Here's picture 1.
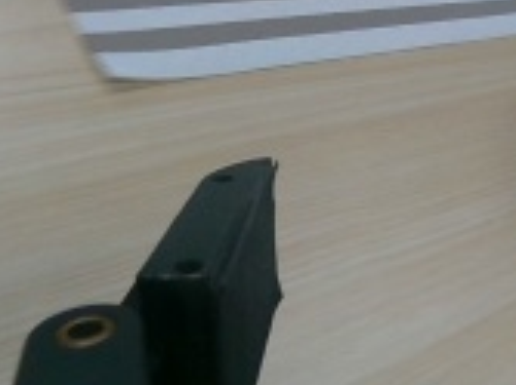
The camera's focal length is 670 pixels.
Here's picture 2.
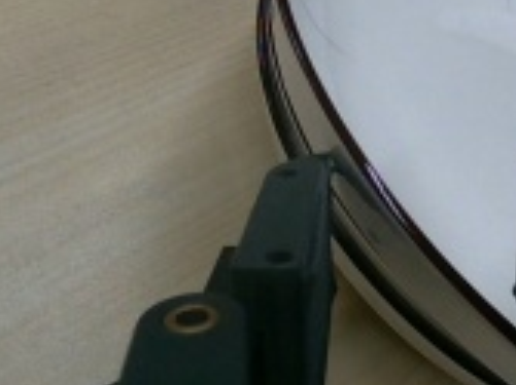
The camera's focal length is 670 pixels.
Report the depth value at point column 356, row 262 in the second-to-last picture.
0.191 metres
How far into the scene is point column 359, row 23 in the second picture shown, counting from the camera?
0.185 metres
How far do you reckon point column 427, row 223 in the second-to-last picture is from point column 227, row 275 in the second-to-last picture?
0.144 metres
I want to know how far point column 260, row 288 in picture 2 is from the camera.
0.071 metres
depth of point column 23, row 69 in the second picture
0.166 metres
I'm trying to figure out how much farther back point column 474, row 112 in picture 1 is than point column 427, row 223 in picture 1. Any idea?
0.042 metres
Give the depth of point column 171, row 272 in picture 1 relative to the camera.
0.073 metres
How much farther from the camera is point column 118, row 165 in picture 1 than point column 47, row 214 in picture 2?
0.045 metres
